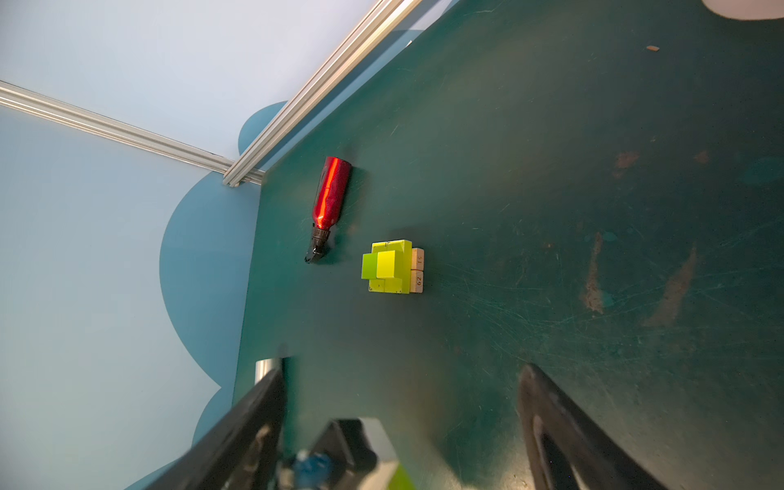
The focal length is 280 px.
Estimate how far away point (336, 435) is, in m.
0.17
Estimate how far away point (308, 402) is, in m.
0.46
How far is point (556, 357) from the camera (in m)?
0.23
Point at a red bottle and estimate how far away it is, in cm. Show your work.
Position in the image: (336, 170)
Endpoints: (313, 261), (339, 159)
Size in the image = √((339 − 313)² + (261 − 159)²) = 105 px
Real size ≈ 17.2 cm
Distance from the camera = focal length × real size ÷ size in the image = 280 × 17.2 ÷ 105 = 45.9 cm
